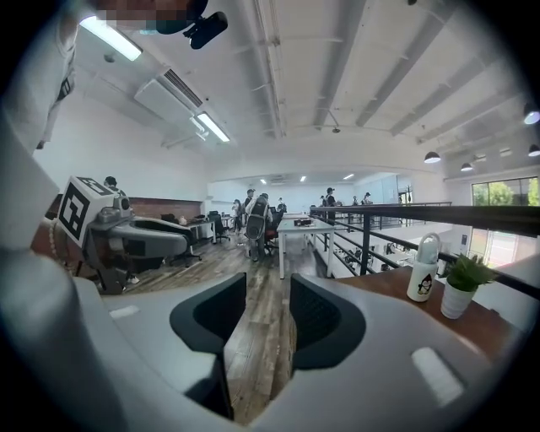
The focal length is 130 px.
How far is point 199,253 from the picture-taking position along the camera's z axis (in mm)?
2802

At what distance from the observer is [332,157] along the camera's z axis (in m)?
3.585

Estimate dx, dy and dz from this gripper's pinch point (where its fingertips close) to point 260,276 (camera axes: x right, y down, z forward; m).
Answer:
(-0.117, 0.937, 1.702)

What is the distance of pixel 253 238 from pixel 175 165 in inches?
114.97

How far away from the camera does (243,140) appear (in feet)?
12.777

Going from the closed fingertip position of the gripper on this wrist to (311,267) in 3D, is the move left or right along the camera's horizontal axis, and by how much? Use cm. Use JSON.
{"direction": "right", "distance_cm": 72.8}

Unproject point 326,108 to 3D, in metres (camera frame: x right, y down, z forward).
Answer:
(1.450, -2.554, 2.487)

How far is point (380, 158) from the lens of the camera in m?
3.248

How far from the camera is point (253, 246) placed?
2407 mm

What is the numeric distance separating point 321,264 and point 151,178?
157.18 inches

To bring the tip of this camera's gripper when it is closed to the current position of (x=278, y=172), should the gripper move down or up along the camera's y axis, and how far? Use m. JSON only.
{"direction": "up", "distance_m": 1.270}

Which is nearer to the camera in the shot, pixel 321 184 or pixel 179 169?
pixel 179 169

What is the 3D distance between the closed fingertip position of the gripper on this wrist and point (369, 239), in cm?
131.2

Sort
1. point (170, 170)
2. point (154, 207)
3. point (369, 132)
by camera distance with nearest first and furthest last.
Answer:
1. point (154, 207)
2. point (170, 170)
3. point (369, 132)

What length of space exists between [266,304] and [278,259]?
1.263 meters

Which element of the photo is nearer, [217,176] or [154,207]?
[154,207]

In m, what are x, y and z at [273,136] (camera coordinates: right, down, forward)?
(0.173, -2.440, 3.792)

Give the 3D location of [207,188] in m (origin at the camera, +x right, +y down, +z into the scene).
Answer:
(-2.207, -0.828, 4.359)

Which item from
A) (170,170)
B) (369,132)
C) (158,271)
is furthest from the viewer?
(369,132)

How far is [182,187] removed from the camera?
3230 mm

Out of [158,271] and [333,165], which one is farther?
[333,165]

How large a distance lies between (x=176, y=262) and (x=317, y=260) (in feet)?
9.209

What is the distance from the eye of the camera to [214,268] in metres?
2.063

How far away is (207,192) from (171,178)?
1583 mm

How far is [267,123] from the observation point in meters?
3.199

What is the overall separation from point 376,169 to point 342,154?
1.408 metres

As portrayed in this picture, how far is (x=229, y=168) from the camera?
4137 mm
